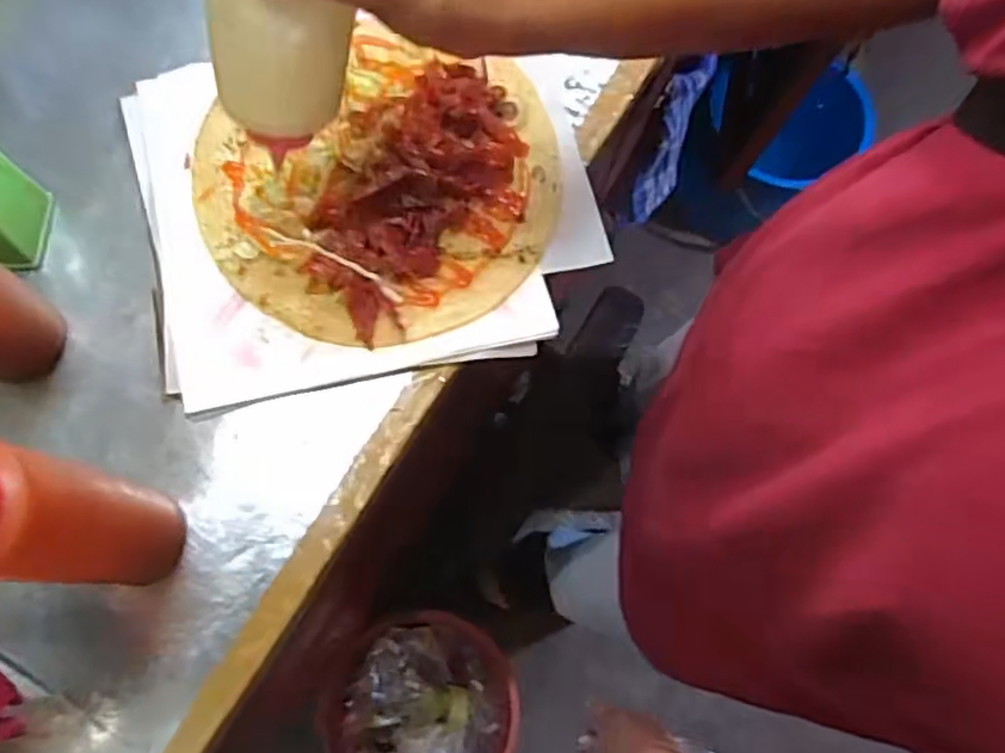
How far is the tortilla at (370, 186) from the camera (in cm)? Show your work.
Endpoints: (191, 184), (561, 184)
True size: about 25.9 cm
Size in pixels = 561 - 191 = 370 px
Focal length: about 750 px
Depth = focal length * true size / size in pixels = 750 * 25.9 / 370 = 52.5 cm
